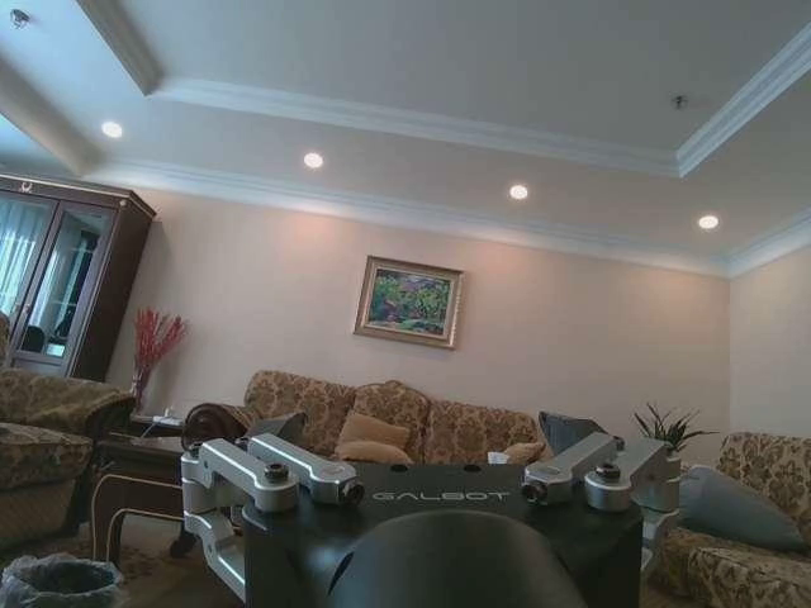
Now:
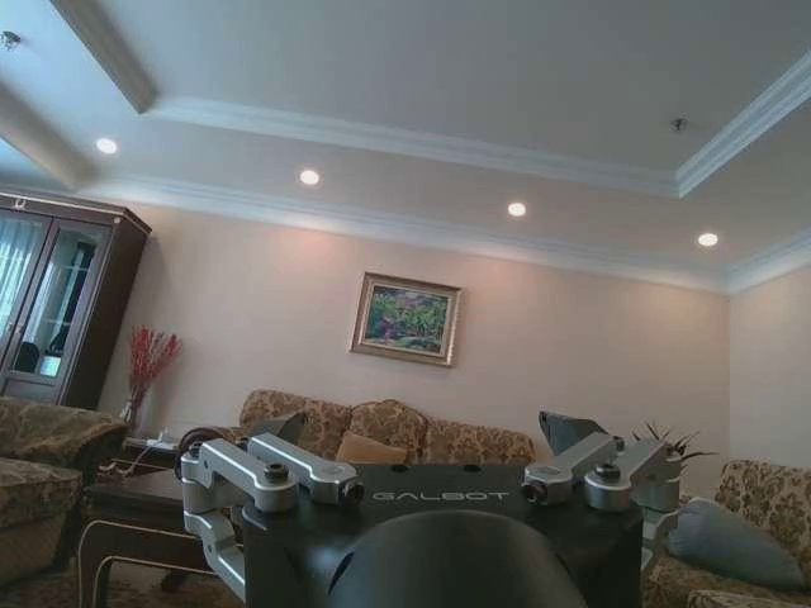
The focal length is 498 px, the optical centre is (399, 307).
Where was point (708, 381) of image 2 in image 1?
[709, 364]
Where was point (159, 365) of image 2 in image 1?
[164, 346]
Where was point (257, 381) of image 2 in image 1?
[261, 364]
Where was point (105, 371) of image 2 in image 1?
[111, 353]
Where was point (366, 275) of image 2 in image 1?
[369, 259]
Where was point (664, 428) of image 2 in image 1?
[665, 409]
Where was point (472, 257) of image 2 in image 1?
[474, 241]
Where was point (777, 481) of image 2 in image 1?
[776, 450]
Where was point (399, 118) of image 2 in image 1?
[403, 98]
